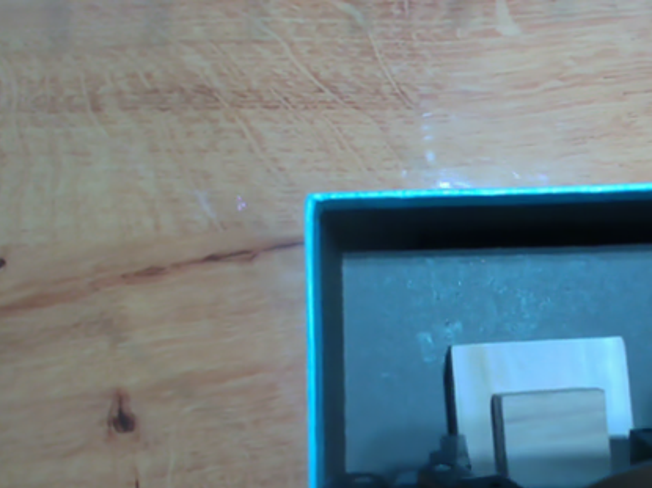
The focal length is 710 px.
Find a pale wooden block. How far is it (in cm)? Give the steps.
Pixel: (550, 424)
Edges: (496, 445), (609, 438)
Size in the image = √((609 - 496)² + (445 - 438)²) = 113 px
Physical size ≈ 3.6 cm
Distance = focal length × physical size / size in the image = 710 × 3.6 / 113 = 22.6 cm
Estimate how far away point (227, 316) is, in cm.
30.4
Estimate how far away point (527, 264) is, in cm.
29.9
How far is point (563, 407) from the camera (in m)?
0.23
